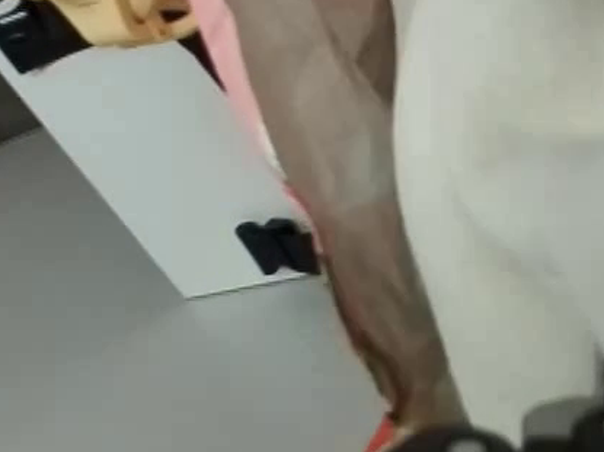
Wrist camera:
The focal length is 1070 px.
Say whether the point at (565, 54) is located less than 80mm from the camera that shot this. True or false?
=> False
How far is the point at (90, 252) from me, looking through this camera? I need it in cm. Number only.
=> 136.3
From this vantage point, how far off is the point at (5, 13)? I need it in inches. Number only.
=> 33.0
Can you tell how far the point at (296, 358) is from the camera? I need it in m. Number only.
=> 0.800
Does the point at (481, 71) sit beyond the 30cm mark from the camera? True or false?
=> False
